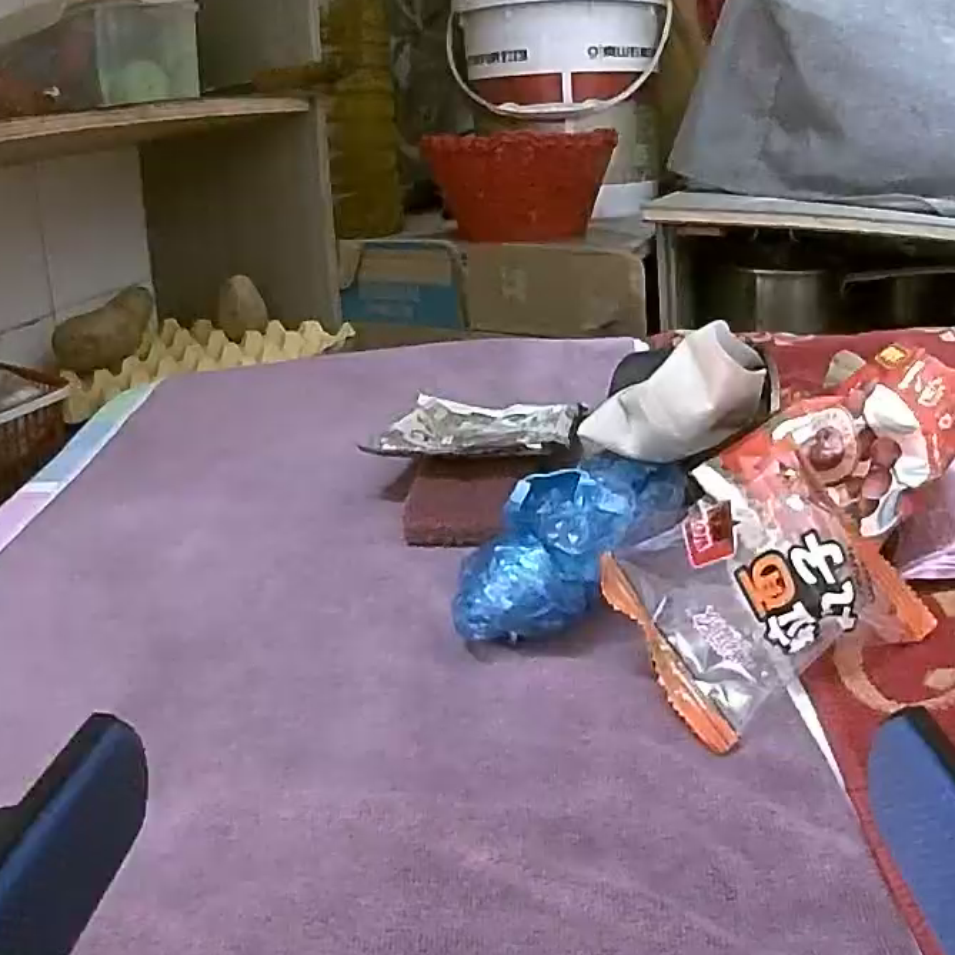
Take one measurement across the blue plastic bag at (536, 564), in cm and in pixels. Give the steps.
Actual span ≈ 8.3 cm
Edges: (467, 640), (631, 461)
Apparent span = √((631 - 467)² + (640 - 461)²) = 243 px
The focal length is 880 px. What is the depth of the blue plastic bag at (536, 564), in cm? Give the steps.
Distance = focal length × actual span / apparent span = 880 × 8.3 / 243 = 30.1 cm
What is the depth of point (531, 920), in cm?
18.7
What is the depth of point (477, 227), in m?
0.98
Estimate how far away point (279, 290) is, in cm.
98.8
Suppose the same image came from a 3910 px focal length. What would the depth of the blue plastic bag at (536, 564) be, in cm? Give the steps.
Distance = focal length × actual span / apparent span = 3910 × 8.3 / 243 = 133.6 cm
